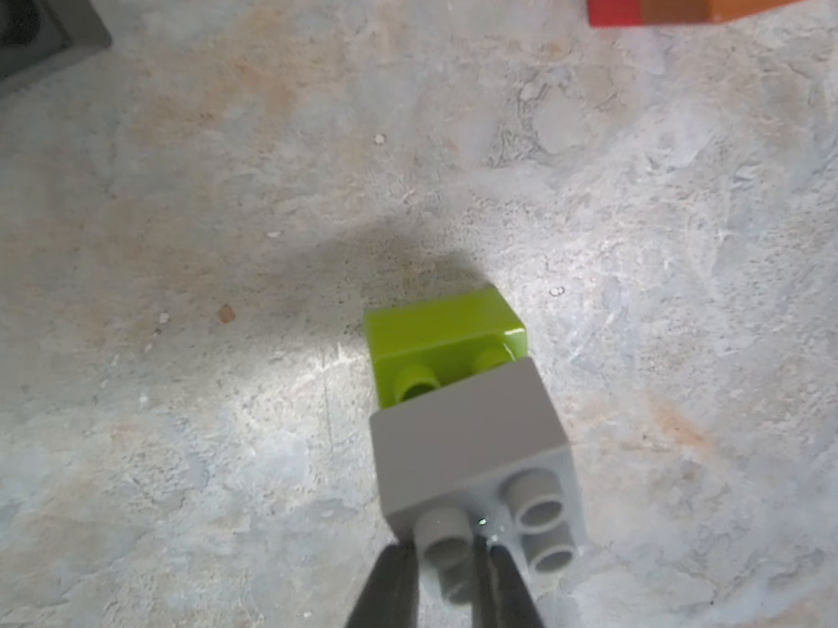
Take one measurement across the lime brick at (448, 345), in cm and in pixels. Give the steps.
True size ≈ 3.1 cm
Opposite edges: (369, 361), (526, 331)
Size in pixels = √((526 − 369)² + (361 − 331)²) = 160 px
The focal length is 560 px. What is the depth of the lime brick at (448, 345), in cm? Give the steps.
Depth = focal length × true size / size in pixels = 560 × 3.1 / 160 = 10.8 cm
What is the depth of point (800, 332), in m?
0.151
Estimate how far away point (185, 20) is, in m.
0.095
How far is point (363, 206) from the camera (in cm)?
11.2
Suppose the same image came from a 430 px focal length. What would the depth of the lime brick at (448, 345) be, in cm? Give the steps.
Depth = focal length × true size / size in pixels = 430 × 3.1 / 160 = 8.3 cm
